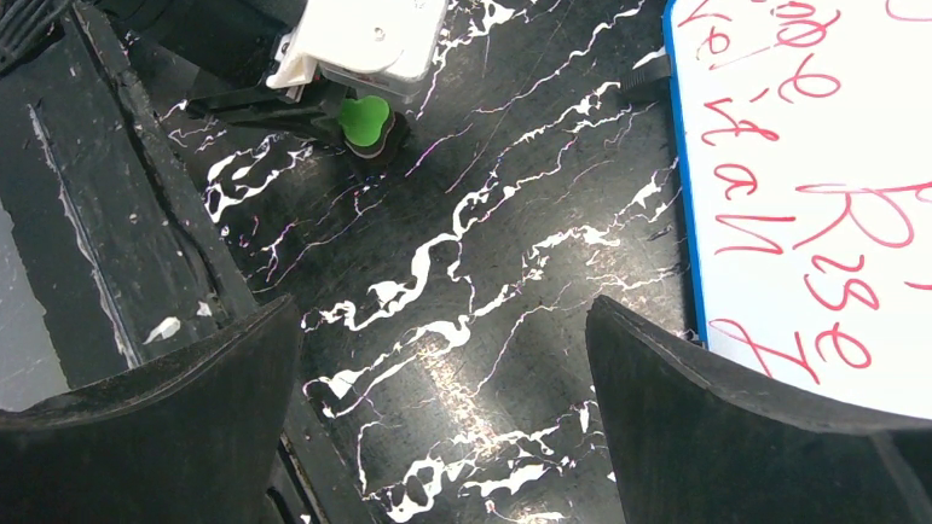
[request] In which direction and by how much should the end effector translate sideways to align with the whiteboard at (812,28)?
[reply] 6.6 inches right
[request] Tell me the distance between the camera and the whiteboard.
[reply] about 8.8 inches
